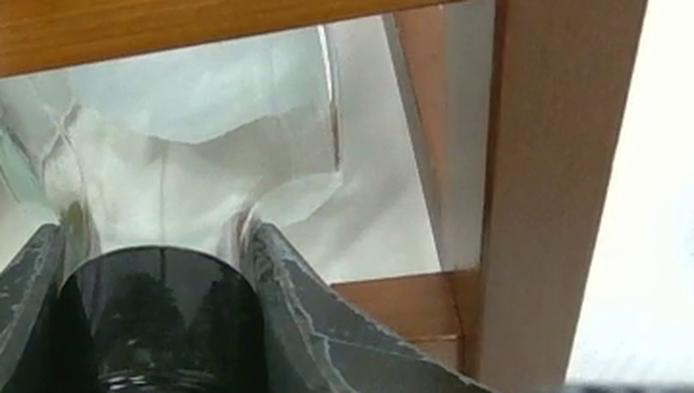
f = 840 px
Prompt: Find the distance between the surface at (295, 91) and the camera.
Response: 0.139m

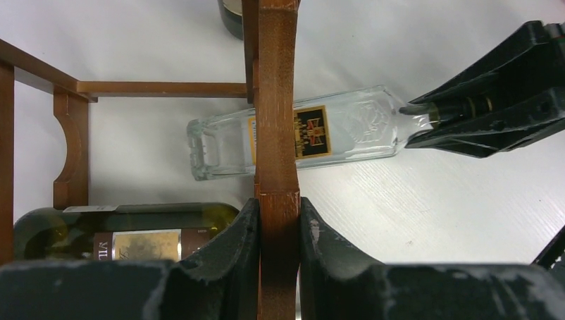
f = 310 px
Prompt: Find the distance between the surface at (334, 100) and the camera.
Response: 0.271m

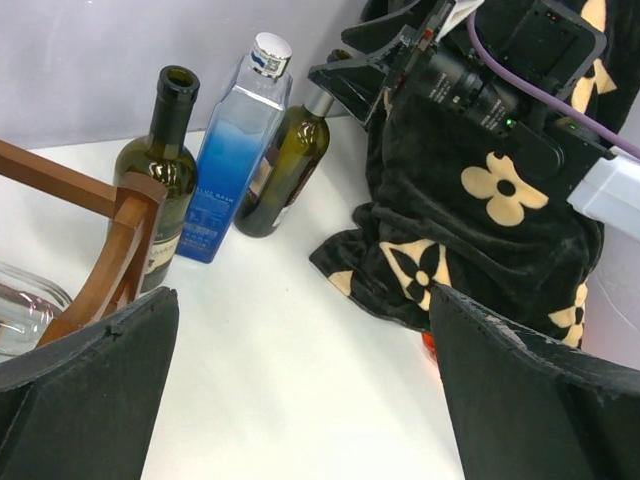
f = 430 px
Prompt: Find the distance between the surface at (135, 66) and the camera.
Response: 0.563m

